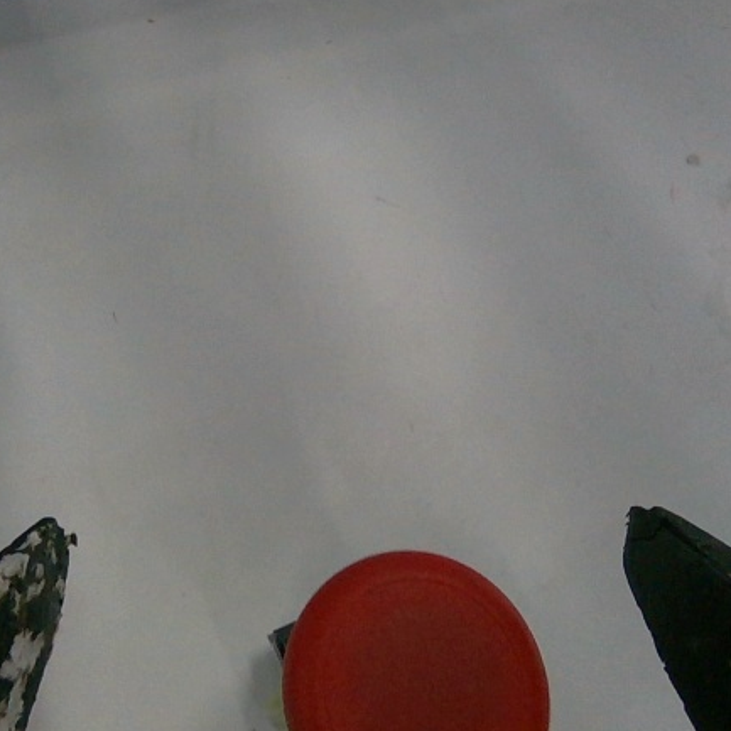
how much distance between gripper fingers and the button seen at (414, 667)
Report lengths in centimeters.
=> 1.9 centimeters.
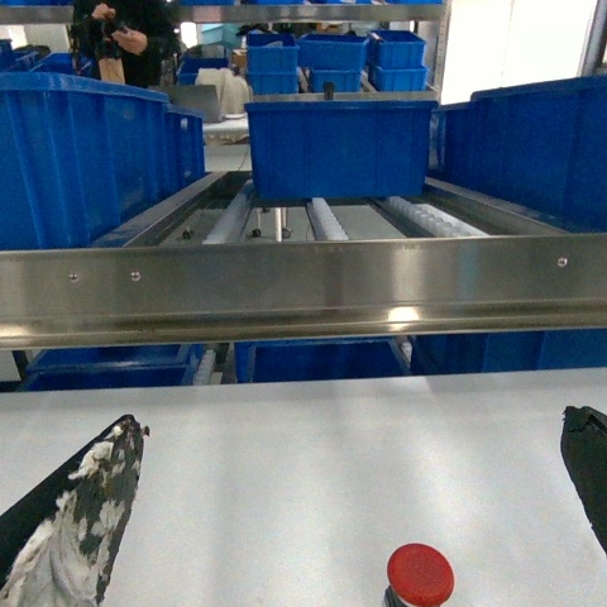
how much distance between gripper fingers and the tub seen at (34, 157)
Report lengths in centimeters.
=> 45.0 centimeters.
